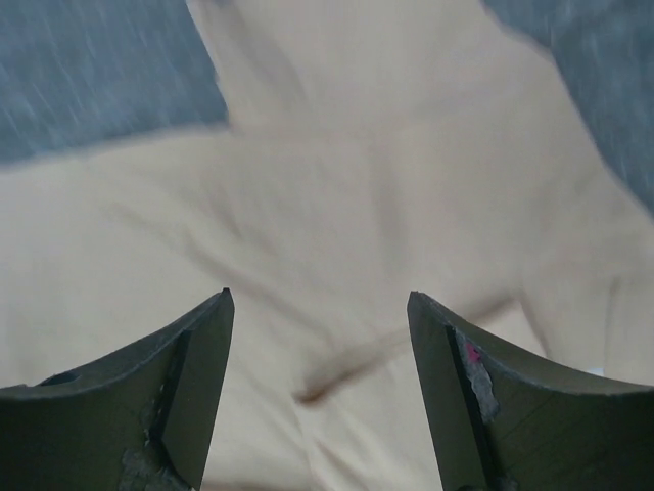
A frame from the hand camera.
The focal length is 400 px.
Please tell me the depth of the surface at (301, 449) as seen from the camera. 11.8 in.
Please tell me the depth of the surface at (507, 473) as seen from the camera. 2.8 in.
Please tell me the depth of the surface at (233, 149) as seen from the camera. 11.9 in.
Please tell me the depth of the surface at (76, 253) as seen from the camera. 12.9 in.
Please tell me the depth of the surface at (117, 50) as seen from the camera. 12.2 in.
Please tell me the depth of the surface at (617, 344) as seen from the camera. 10.5 in.
